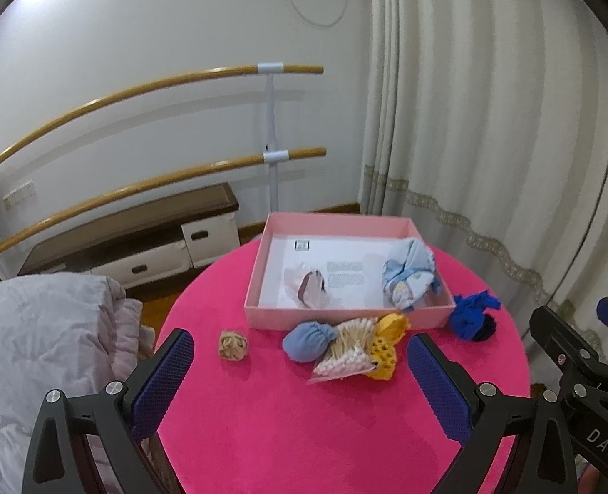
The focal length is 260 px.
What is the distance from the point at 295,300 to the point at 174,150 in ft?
3.378

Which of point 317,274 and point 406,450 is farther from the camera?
point 317,274

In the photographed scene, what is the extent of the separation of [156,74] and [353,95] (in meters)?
1.026

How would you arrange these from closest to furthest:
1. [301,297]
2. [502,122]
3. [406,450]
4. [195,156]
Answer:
[406,450] → [301,297] → [502,122] → [195,156]

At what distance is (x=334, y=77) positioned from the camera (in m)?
1.182

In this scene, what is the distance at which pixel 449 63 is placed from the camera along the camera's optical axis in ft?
2.708

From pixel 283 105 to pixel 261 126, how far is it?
15.6cm

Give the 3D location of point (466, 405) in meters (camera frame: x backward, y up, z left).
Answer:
(-0.060, -0.049, -0.052)

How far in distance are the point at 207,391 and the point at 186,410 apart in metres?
0.039

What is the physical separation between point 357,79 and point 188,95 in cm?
89.3

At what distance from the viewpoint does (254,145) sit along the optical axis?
1.226 metres

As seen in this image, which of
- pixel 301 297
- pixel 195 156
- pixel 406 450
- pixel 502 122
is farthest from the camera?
pixel 195 156

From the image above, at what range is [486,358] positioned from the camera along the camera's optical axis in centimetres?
31.2

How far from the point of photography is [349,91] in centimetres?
126.7

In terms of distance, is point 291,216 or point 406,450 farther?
point 291,216

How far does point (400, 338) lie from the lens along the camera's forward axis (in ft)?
1.115

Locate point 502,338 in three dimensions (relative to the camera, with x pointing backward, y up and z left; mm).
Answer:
(-337, -151, -343)

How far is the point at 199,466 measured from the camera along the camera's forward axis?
0.205 meters

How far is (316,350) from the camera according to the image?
31.1 centimetres

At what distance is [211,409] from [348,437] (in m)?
0.170

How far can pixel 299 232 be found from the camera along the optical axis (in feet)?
1.748

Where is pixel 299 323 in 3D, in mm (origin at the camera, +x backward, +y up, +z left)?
(-346, -104, 6)

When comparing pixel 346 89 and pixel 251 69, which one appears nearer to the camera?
pixel 251 69
